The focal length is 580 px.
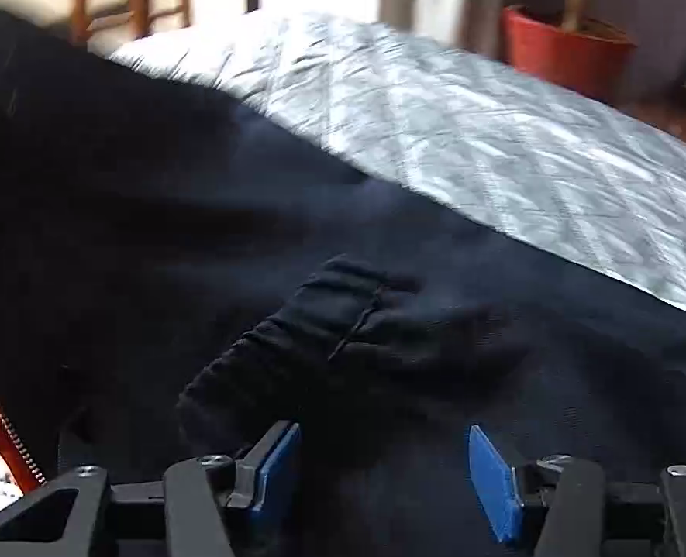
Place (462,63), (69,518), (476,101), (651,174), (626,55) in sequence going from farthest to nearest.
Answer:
1. (626,55)
2. (462,63)
3. (476,101)
4. (651,174)
5. (69,518)

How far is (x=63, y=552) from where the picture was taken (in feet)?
0.207

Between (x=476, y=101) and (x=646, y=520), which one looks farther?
(x=476, y=101)

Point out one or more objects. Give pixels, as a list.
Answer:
- jacket [236,241]
- bunched cuff [313,326]

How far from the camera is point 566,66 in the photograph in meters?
0.905

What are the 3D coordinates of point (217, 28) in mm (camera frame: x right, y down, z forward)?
(-130, -254, 540)

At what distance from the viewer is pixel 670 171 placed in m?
0.317

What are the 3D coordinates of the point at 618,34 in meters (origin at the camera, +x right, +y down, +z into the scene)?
(0.511, -0.475, 0.940)

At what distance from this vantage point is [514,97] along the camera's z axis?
1.300 feet

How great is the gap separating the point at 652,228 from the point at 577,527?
229mm

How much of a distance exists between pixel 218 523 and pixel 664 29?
1302 millimetres

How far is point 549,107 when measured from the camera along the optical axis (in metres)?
0.389

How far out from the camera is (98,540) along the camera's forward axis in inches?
2.79

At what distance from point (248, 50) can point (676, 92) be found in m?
0.866

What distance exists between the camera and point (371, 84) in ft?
1.299

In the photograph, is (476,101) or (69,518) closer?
(69,518)

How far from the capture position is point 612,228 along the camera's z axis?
0.251 m

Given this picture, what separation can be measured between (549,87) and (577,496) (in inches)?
16.48
